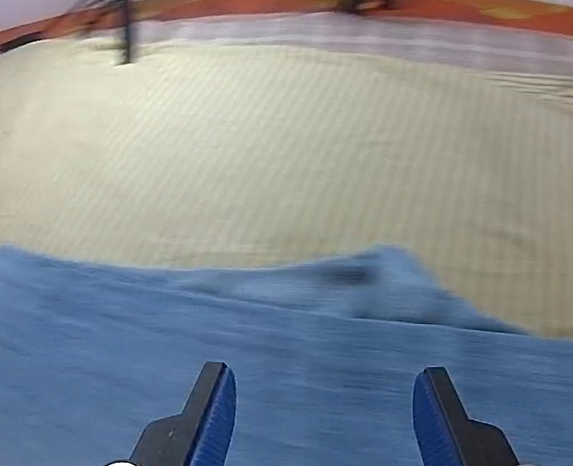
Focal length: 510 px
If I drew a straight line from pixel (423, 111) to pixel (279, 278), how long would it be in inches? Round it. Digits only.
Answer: 7
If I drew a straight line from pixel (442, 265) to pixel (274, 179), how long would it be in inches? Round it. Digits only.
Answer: 5
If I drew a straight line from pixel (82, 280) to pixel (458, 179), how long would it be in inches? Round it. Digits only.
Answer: 10
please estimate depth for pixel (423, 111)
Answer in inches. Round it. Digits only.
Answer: 15
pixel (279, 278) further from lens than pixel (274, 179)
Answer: no
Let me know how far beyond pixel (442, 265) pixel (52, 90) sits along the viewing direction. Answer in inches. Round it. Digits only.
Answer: 8
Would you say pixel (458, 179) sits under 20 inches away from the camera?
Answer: yes
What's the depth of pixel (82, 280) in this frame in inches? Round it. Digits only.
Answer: 12
